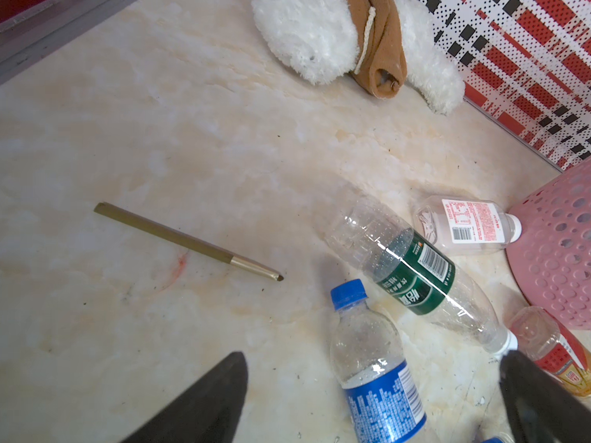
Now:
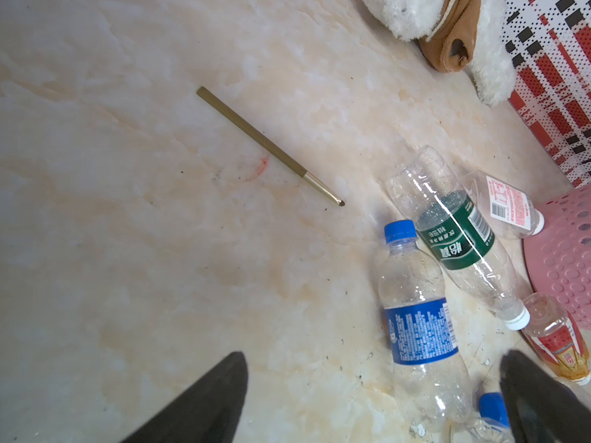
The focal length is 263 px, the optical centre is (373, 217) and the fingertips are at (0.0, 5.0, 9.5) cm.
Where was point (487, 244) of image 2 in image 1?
[446, 283]
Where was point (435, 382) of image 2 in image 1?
out of view
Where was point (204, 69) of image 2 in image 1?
[103, 182]
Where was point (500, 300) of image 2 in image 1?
[482, 333]
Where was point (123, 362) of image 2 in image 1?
out of view
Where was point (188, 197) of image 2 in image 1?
[94, 330]
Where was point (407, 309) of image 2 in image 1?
[359, 390]
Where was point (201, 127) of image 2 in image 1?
[104, 246]
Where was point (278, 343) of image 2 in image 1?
out of view
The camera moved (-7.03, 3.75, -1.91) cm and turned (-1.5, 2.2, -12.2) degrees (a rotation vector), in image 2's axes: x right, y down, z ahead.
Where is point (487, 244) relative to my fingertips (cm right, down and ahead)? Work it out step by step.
In image 1: (446, 283)
Lens distortion: small
Without the rotation = (446, 283) rotated by (1.5, -2.2, 12.2) degrees = (420, 288)
Shift in x = 420 - 487 = -67 px
Pixels from centre = 420 - 373 = 47 px
Depth = (focal length * move right - pixels from centre * move ahead) / shift = (263 * (-7.03) - 47 * (-1.91)) / (-67) = (-1848.89 - (-89.77)) / (-67) = -1759.12 / (-67) = 26.3 cm
Right of the camera ~ 11.4 cm
Down from the camera ~ 2.5 cm
From the fingertips = (right, down, depth) - fingertips = (11.4, 2.5, 26.3) - (0.0, 5.0, 9.5) = (11.4, -2.5, 16.8) cm
Between the fingers? no
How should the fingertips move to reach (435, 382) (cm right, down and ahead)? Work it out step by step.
In image 1: out of view, so can't triangulate
Depth ~ 20.0 cm
Right of the camera ~ 4.7 cm
Down from the camera ~ 11.7 cm
From the fingertips = (right, down, depth) - fingertips = (4.7, 11.7, 20.0) - (0.0, 5.0, 9.5) = (4.7, 6.7, 10.5) cm
Between the fingers? no
